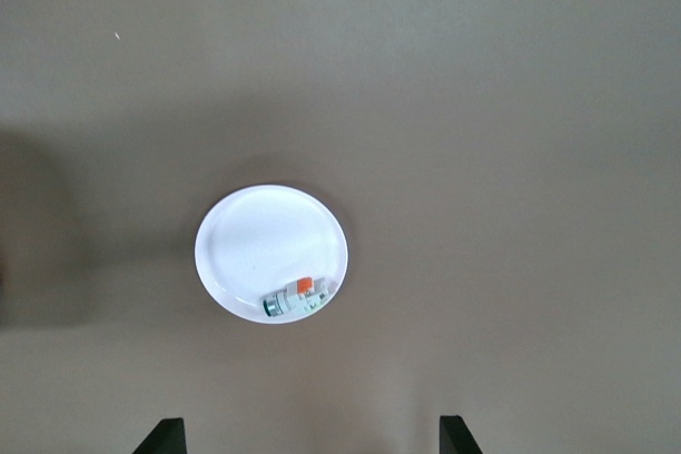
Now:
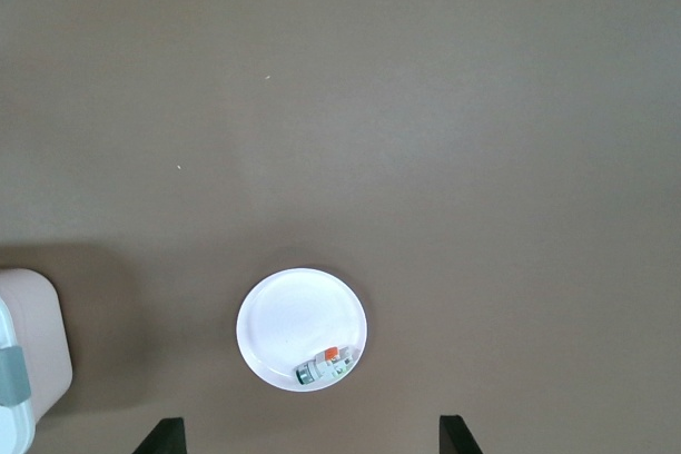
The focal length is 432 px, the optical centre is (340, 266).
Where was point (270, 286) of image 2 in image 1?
[236, 204]
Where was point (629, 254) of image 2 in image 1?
[654, 199]
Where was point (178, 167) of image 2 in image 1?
[116, 35]
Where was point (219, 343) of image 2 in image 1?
[174, 263]
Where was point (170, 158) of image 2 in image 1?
[104, 20]
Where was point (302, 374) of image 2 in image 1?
[269, 305]
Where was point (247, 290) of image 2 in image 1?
[208, 207]
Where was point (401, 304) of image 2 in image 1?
[389, 235]
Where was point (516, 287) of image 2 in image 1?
[522, 226]
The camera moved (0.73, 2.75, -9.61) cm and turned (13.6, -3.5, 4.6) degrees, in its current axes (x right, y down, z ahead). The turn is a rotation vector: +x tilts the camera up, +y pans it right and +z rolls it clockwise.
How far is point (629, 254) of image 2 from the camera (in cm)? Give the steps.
In image 1: (654, 199)
Lens distortion: small
With the camera's turn undone = (654, 199) rotated by (-13.6, 3.5, -4.6) degrees = (688, 275)
Disparity in x = 688 - 629 = 59 px
Pixels from centre = 688 - 340 = 348 px
Depth = (focal length * move right - pixels from centre * move ahead) / disparity = (432 * 0.73 - 348 * (-9.61)) / 59 = (315.36 - (-3344.28)) / 59 = 3659.64 / 59 = 62.0 cm
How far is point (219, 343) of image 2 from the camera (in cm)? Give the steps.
In image 1: (174, 263)
Lens distortion: small
With the camera's turn undone = (174, 263) rotated by (-13.6, 3.5, -4.6) degrees = (204, 379)
Disparity in y = 379 - 343 = 36 px
Pixels from centre = 379 - 266 = 113 px
Depth = (focal length * move down - pixels from centre * move ahead) / disparity = (432 * 2.75 - 113 * (-9.61)) / 36 = (1188 - (-1085.93)) / 36 = 2273.93 / 36 = 63.2 cm
